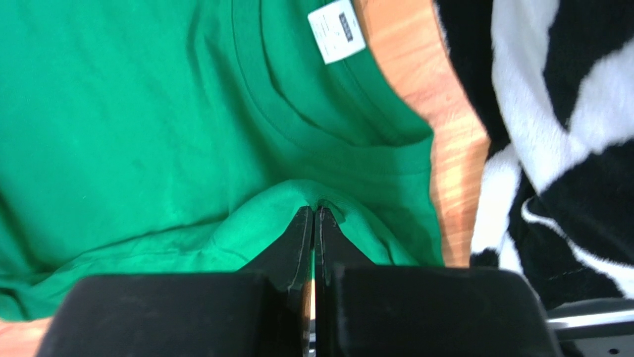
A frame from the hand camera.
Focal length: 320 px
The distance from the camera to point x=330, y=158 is 9.1 inches.
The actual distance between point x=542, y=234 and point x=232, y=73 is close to 9.1 inches.
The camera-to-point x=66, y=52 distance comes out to 9.7 inches.
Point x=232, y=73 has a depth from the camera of 8.8 inches.
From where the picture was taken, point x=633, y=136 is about 4.2 inches away.
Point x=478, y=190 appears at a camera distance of 8.7 inches.
